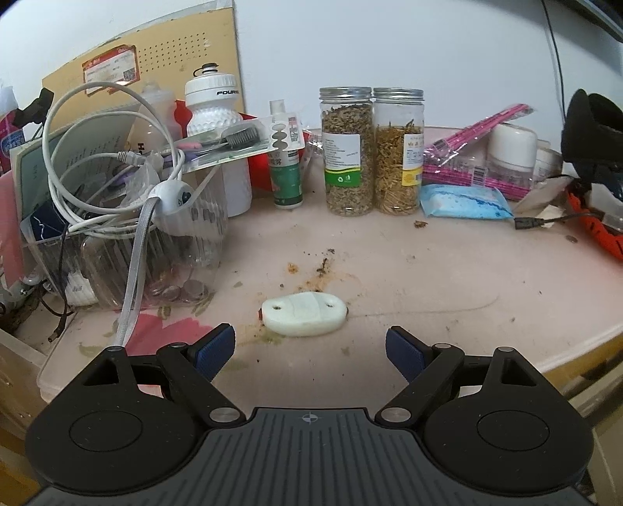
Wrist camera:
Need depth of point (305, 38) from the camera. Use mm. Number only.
337

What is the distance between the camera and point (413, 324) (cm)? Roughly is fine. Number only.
18

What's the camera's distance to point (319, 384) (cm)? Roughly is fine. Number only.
15

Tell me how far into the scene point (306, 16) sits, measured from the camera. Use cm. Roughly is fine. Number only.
32

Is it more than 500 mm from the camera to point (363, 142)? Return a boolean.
False

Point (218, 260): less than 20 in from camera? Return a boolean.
True

